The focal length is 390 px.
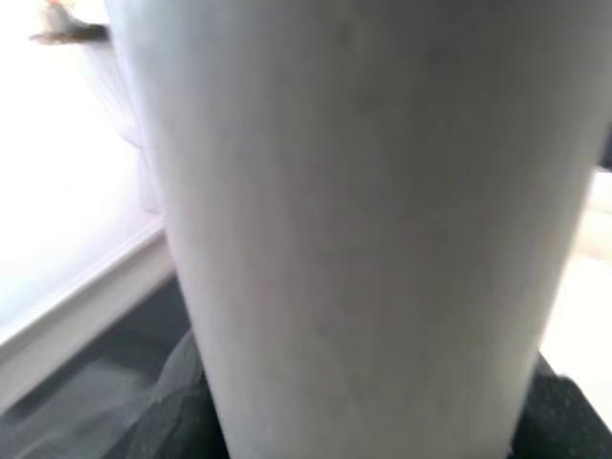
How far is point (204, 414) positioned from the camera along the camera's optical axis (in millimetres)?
62

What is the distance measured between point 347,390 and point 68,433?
19.7 cm

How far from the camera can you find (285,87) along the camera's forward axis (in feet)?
0.133

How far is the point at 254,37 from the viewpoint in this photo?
0.039 m

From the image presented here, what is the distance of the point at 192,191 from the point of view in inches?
2.02

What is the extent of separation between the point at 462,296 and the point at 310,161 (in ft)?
0.086

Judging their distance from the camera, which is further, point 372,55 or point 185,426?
point 185,426

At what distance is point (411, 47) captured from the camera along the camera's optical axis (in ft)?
0.123

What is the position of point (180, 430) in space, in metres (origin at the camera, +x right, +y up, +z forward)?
(-0.020, -0.032, 0.060)

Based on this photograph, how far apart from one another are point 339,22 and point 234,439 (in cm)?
6.1

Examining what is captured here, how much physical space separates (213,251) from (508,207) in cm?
3.8

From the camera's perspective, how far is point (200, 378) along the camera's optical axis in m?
0.065

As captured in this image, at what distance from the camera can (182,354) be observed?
2.76 inches

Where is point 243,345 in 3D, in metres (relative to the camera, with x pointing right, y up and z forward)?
(-0.009, -0.018, 0.057)

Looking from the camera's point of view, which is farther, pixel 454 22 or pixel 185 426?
pixel 185 426

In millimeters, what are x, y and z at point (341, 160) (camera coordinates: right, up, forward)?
(4, 7, 43)

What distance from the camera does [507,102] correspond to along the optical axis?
0.041 metres

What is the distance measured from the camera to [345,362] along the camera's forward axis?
5.4 cm
